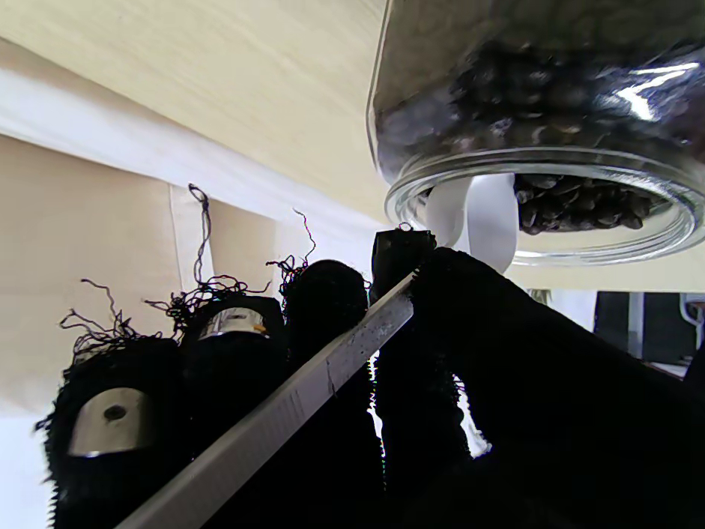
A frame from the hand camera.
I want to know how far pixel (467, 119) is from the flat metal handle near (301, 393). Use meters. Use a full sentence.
In the real scene, pixel (467, 119) and the flat metal handle near (301, 393) are separated by 0.085 m, point to point.

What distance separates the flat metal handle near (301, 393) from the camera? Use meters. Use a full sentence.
The depth at the flat metal handle near (301, 393) is 0.075 m.

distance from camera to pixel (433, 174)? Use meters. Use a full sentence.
From the viewpoint of this photo, pixel (433, 174) is 0.120 m away.

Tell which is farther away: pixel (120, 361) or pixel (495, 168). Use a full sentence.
Depth comparison of pixel (120, 361) and pixel (495, 168): the farther is pixel (495, 168).

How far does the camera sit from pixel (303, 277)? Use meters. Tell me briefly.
Pixel (303, 277) has a depth from the camera of 0.097 m.

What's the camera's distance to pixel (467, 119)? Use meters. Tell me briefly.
Pixel (467, 119) lies at roughly 0.114 m from the camera.

